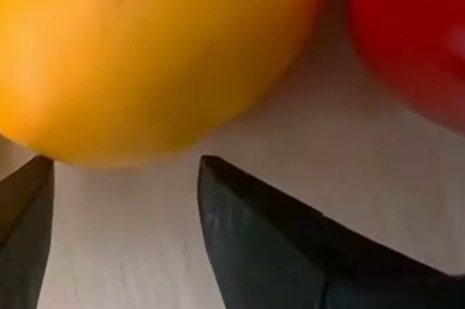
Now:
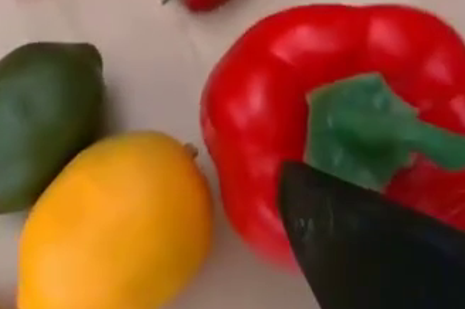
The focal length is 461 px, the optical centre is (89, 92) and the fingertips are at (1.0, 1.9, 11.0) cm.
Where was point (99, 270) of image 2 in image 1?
[108, 51]
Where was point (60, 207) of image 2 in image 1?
out of view
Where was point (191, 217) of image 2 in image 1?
out of view
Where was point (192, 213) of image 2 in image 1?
out of view
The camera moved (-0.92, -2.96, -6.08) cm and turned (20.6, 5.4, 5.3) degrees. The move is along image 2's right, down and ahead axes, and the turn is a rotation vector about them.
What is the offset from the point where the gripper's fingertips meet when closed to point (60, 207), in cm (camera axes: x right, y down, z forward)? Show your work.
Match in image 1: out of view, so can't triangulate
Estimated depth ≈ 14.8 cm
Right of the camera = (x - centre x) × depth / focal length = (60 - 89) × 14.8 / 461 = -0.9 cm
Down from the camera = (y - centre y) × depth / focal length = (207 - 92) × 14.8 / 461 = 3.7 cm
From the fingertips = (right, down, depth) - fingertips = (-0.9, 3.7, 14.8) - (1.0, 1.9, 11.0) = (-1.9, 1.8, 3.8) cm
Between the fingers? no
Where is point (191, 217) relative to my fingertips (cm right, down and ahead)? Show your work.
Match in image 1: out of view, so can't triangulate
Estimated depth ≈ 14.5 cm
Right of the camera = (x - centre x) × depth / focal length = (191 - 89) × 14.5 / 461 = 3.2 cm
Down from the camera = (y - centre y) × depth / focal length = (217 - 92) × 14.5 / 461 = 3.9 cm
From the fingertips = (right, down, depth) - fingertips = (3.2, 3.9, 14.5) - (1.0, 1.9, 11.0) = (2.2, 2.0, 3.5) cm
Between the fingers? no
